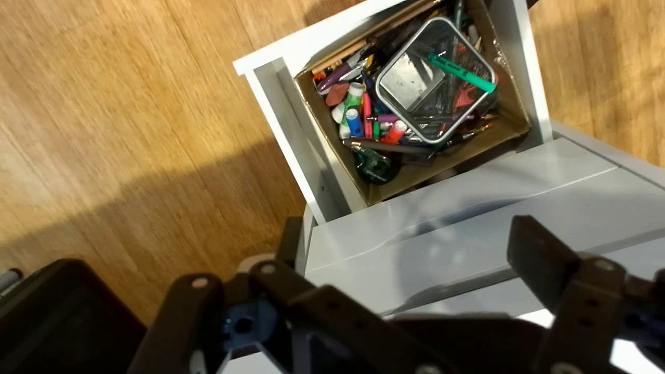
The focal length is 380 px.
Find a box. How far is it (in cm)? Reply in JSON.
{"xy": [511, 126], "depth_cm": 49.3}
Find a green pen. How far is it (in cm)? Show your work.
Position in the image: (437, 60)
Endpoints: (428, 56), (494, 90)
Apparent size = √((494 - 428)² + (90 - 56)²) = 74 px
Actual size ≈ 9.6 cm
Depth = focal length · actual size / apparent size = 380 · 9.6 / 74 = 49.3 cm
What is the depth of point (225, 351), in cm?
11.1
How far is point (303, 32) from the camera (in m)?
0.41
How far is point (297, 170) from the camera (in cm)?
50.4
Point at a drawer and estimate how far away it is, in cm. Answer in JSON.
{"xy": [333, 192], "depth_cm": 59.8}
